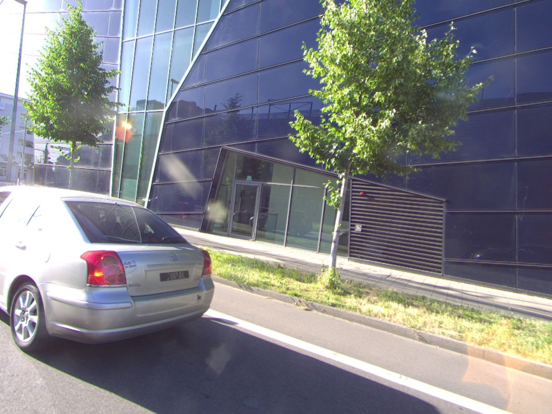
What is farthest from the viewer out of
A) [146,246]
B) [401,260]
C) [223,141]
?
[223,141]

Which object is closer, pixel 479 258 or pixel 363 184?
pixel 479 258

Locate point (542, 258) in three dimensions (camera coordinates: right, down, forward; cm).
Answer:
(678, 126, 907)

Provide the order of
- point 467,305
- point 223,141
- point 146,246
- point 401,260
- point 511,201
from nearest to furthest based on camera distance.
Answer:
point 146,246 → point 467,305 → point 511,201 → point 401,260 → point 223,141

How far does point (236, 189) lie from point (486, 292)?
919cm

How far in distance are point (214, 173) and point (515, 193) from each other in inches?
402

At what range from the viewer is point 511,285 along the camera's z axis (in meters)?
9.31

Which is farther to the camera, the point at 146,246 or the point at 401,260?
the point at 401,260

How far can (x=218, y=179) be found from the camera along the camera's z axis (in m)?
14.4

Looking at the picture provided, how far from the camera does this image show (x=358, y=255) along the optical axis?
1125 centimetres

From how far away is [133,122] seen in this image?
24.6 metres

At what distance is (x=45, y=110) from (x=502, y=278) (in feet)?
45.4

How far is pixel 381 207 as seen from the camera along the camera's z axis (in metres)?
11.1

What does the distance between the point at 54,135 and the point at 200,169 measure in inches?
220

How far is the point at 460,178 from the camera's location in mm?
10056

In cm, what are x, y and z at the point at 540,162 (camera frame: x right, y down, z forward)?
(683, -110, 927)

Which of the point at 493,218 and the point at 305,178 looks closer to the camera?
the point at 493,218

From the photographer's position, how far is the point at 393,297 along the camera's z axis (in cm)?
716

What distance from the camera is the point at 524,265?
9205 mm

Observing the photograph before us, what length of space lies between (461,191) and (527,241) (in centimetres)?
198

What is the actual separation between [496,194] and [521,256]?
1660mm

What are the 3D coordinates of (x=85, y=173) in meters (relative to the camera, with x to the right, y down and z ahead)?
(-10.74, -1.80, 18.65)

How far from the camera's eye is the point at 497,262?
31.1 feet
